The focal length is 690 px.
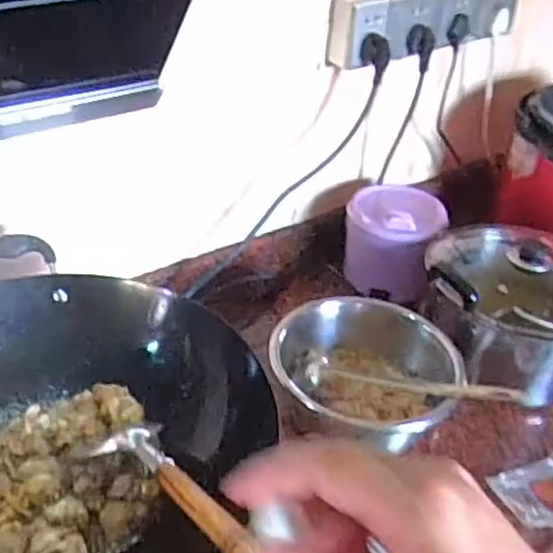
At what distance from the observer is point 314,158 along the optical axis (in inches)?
40.70

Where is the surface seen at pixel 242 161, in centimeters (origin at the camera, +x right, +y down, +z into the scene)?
(-5.3, -17.5, 105.1)

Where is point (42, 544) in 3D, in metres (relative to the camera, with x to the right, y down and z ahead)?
(-0.203, 0.233, 0.576)

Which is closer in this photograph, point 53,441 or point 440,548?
point 440,548

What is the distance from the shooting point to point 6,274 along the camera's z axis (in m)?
0.750

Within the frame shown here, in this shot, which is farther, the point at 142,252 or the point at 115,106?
the point at 142,252

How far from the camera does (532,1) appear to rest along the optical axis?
4.130 feet

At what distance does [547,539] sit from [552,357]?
0.253 metres

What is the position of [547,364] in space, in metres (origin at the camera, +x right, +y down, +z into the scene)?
(0.369, 0.121, 0.955)

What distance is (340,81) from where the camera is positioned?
1.010 m

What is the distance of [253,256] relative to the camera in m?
1.124

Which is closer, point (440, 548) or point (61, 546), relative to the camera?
point (440, 548)

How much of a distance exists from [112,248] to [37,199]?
12.3cm

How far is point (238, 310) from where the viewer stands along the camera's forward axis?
3.495ft

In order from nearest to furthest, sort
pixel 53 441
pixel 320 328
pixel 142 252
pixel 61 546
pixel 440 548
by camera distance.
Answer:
1. pixel 440 548
2. pixel 61 546
3. pixel 53 441
4. pixel 320 328
5. pixel 142 252

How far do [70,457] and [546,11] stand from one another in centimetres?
113.7

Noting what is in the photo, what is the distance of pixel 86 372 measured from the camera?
2.476 ft

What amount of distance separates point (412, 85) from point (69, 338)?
63.5cm

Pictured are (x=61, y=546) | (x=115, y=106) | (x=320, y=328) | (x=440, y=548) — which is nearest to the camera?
(x=440, y=548)

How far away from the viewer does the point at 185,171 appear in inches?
40.84

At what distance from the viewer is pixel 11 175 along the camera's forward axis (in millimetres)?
942

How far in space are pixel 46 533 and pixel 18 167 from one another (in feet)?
1.816

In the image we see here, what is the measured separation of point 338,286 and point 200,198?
0.264 metres
